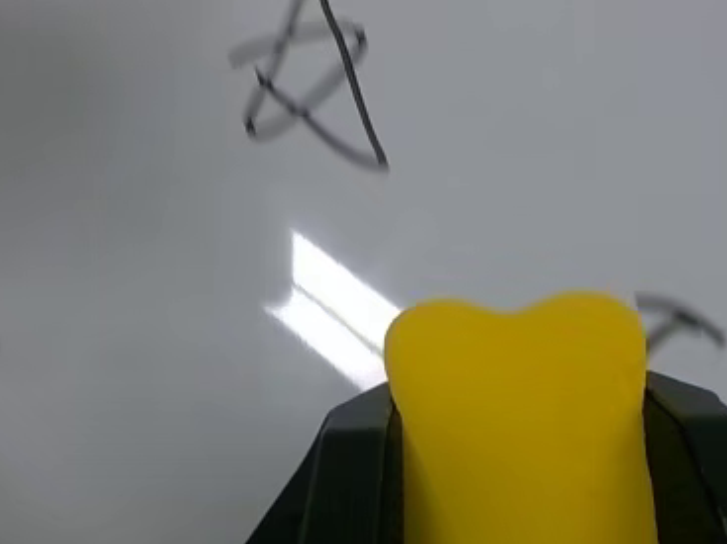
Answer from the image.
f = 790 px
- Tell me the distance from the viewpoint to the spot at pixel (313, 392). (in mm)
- 143 mm
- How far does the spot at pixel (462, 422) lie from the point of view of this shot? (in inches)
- 3.5 in
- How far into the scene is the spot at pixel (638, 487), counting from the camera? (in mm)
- 83 mm
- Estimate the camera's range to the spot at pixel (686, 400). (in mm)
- 85 mm
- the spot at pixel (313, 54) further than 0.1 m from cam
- yep
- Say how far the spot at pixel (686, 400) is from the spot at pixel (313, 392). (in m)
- 0.075 m
